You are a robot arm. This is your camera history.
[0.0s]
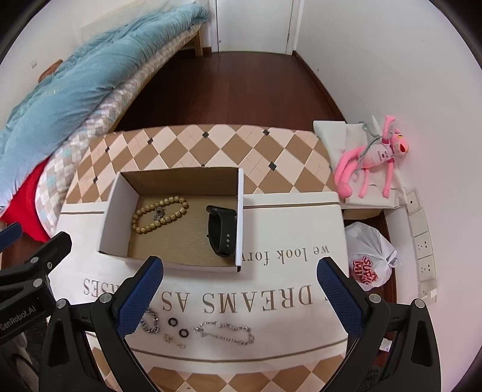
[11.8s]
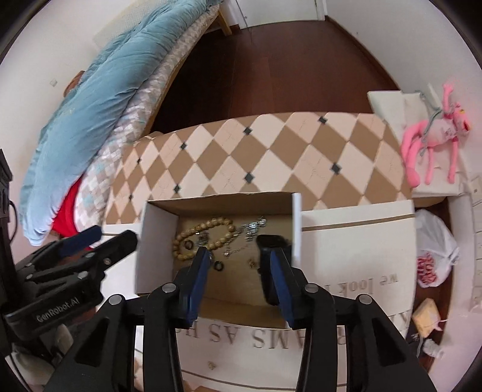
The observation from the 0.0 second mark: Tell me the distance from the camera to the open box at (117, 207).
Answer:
224mm
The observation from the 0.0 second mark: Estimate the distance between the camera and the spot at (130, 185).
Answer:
258mm
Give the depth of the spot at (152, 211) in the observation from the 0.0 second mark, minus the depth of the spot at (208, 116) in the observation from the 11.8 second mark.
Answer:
-702mm
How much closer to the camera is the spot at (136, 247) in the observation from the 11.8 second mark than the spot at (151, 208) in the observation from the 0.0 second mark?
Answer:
135mm
